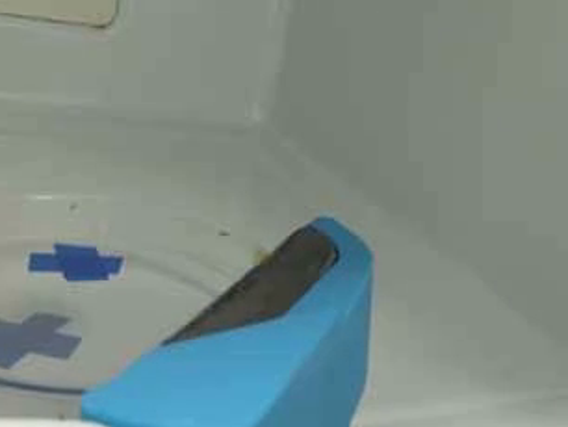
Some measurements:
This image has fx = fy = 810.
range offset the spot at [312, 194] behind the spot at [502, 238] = 74mm.
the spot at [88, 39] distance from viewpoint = 376mm.
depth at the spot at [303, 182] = 346mm.
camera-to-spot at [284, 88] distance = 401mm.
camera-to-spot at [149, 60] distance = 390mm.
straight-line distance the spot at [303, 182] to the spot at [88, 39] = 123mm.
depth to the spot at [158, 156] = 347mm.
